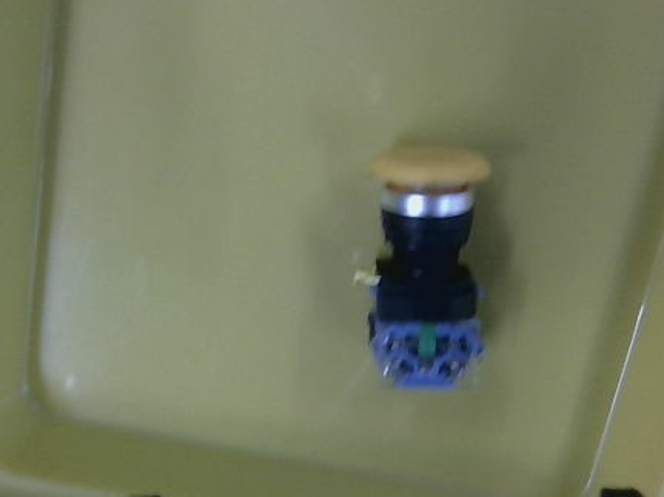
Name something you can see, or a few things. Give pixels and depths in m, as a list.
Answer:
- yellow button (427, 282): 0.229 m

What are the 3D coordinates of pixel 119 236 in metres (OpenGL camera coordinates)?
(-0.078, 0.005, -0.262)

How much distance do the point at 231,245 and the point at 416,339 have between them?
0.076 m

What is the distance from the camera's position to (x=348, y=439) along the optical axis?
10.79 inches

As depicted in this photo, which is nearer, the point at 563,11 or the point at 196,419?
the point at 563,11

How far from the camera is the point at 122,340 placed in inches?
10.69

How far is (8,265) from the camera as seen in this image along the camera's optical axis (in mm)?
247

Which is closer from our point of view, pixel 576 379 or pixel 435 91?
pixel 435 91

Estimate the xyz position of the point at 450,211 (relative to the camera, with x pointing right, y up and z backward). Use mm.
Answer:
(36, 11, -221)

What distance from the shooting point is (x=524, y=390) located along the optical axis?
26.8 cm

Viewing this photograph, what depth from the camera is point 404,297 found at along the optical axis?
23.0 centimetres

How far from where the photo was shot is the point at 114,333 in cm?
27.1

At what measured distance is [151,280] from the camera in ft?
0.870

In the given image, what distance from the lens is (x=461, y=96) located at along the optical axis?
24.3 centimetres

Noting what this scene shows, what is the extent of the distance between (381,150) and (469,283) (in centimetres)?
5.5

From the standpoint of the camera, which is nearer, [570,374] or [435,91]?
[435,91]

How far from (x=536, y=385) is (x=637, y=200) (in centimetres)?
7.6

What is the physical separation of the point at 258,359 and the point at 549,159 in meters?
0.128
